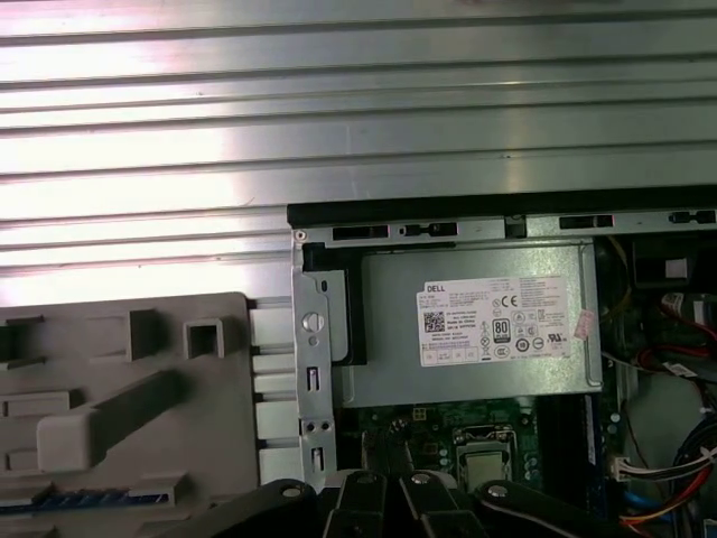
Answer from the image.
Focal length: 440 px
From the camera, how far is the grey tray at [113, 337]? 36.9 centimetres
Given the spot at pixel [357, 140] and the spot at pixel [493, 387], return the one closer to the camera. the spot at pixel [493, 387]
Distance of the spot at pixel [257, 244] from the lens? 38.1 centimetres
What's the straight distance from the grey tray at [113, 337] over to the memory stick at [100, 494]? 12.6 centimetres
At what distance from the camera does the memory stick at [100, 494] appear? 35.4 centimetres
